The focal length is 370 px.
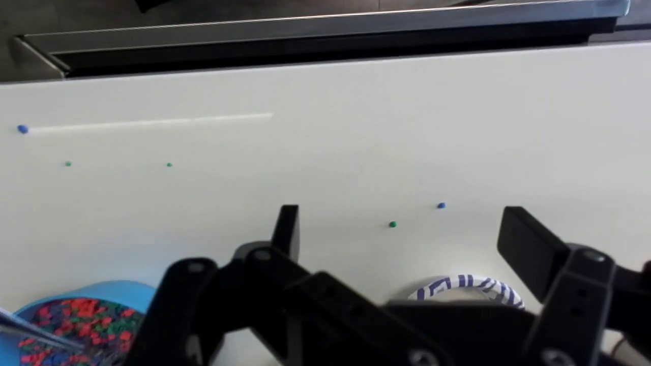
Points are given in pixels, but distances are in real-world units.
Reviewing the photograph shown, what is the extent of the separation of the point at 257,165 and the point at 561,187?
0.308 metres

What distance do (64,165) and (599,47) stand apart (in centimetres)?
49.7

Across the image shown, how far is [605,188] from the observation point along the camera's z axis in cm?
38.7

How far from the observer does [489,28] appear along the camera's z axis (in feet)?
1.200

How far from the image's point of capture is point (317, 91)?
334 mm

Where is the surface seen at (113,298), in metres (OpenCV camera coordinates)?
(-0.182, 0.097, 0.317)

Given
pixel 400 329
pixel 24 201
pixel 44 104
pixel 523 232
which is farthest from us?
pixel 24 201

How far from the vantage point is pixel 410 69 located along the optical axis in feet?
1.091

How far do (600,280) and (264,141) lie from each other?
28.8 cm

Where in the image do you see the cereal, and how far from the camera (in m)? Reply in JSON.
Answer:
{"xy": [441, 205], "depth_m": 0.380}

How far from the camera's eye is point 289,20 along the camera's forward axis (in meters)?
0.354

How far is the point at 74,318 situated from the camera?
0.349 m

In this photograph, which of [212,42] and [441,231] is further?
[441,231]

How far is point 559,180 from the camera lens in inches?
14.99

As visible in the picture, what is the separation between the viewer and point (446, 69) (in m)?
0.335

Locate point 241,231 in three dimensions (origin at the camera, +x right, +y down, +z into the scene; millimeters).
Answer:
(-87, 47, 375)

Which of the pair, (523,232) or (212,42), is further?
(212,42)

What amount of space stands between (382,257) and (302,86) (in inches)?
7.68
